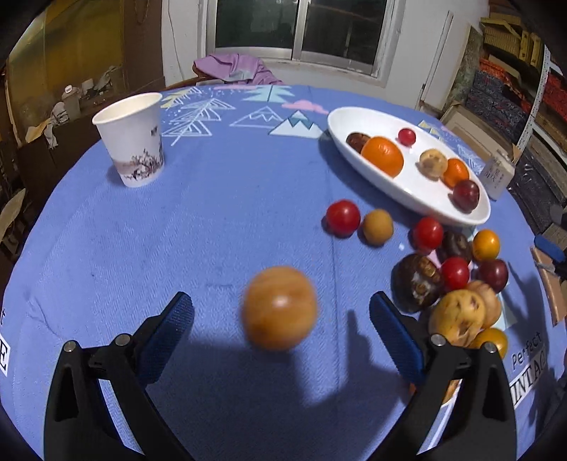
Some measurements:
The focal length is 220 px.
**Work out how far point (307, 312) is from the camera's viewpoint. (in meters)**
0.103

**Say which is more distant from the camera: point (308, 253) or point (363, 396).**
point (308, 253)

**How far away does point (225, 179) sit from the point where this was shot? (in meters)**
0.203

